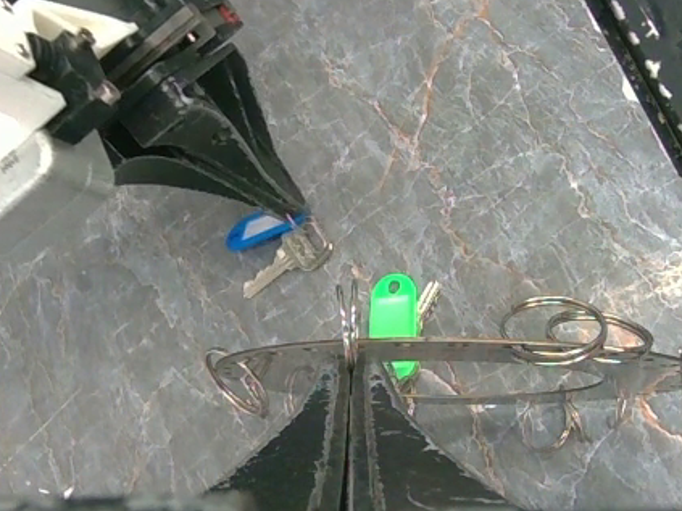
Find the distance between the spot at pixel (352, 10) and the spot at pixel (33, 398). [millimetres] That's roughly 276 millimetres.
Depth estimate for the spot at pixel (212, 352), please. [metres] Depth: 0.346 metres.
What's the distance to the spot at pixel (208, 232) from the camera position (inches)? Around 14.6 inches.
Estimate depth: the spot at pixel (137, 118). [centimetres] The camera is 22.5 centimetres from the spot at pixel (137, 118).
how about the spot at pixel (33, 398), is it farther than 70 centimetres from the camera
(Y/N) N
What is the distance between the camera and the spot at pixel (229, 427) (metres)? About 0.331 metres from the camera.
